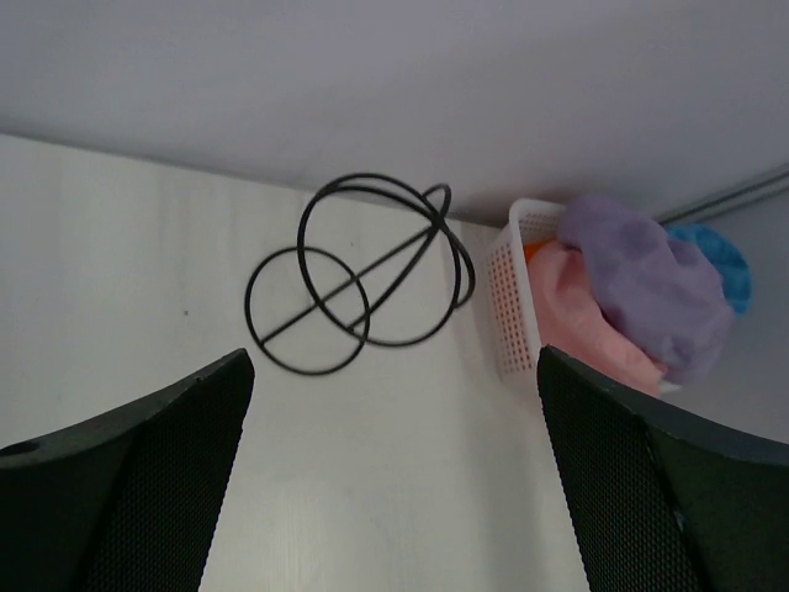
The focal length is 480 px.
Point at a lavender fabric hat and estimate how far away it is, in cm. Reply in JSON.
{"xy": [656, 286], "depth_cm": 50.4}
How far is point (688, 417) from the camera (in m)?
0.09
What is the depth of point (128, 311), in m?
0.43
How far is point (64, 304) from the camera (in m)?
0.40
